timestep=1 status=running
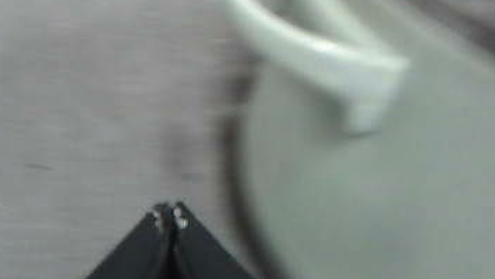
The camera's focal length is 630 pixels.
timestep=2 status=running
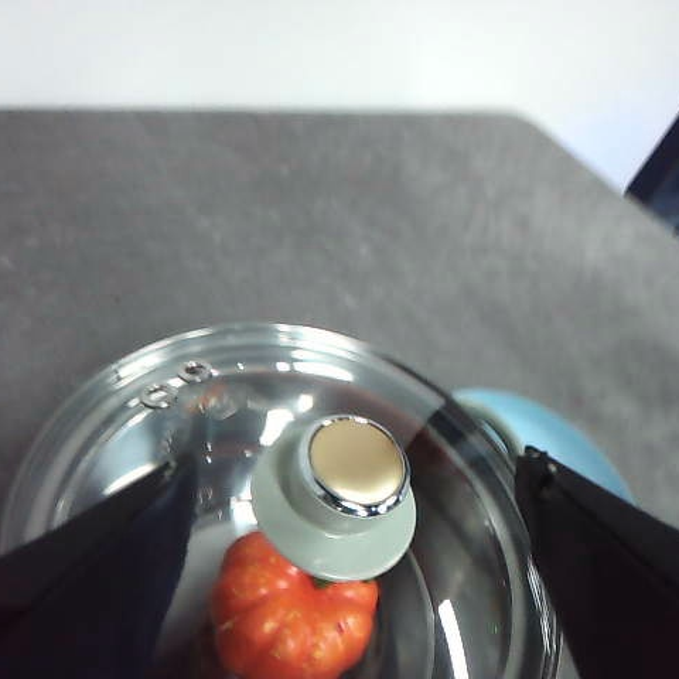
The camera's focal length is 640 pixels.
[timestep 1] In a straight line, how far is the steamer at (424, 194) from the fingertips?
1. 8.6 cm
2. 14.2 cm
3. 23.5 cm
1
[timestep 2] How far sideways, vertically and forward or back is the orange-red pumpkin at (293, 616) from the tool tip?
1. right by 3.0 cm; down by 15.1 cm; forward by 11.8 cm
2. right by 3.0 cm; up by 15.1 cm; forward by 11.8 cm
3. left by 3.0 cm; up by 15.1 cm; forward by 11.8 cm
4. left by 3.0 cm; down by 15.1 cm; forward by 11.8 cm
4
